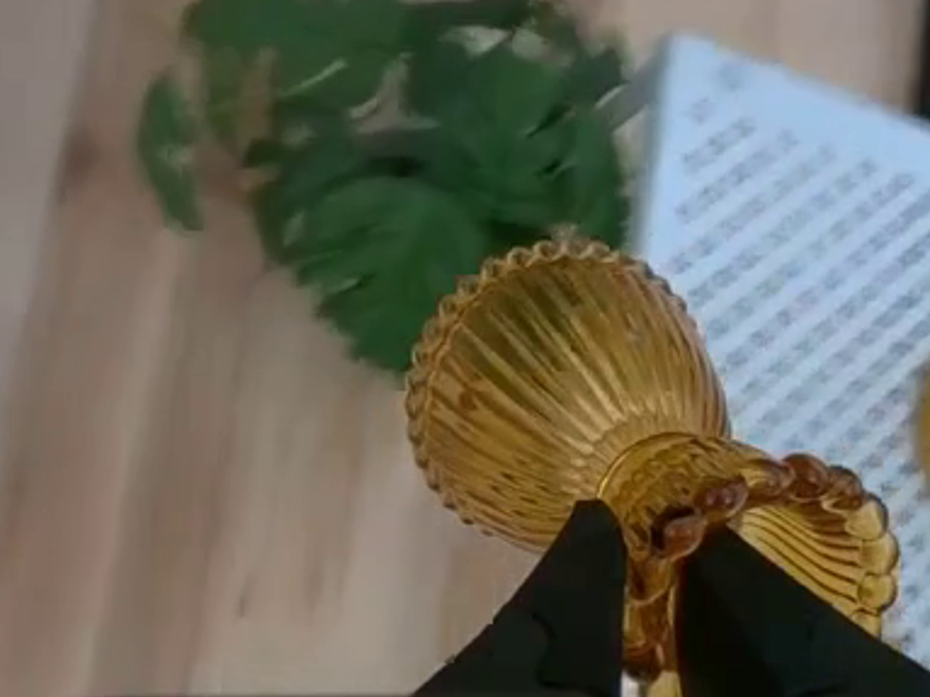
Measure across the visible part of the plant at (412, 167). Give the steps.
Physical size ≈ 14.4 cm
Edge pixels: (144, 167), (622, 167)
Apparent size = 622 - 144 = 478 px
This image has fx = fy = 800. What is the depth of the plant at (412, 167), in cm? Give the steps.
Distance = focal length * physical size / apparent size = 800 * 14.4 / 478 = 24.1 cm
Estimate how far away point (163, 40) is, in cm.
31.1
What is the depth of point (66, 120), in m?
0.298
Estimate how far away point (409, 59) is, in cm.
24.2
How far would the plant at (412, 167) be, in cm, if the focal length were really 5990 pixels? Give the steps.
Distance = focal length * physical size / apparent size = 5990 * 14.4 / 478 = 180.5 cm
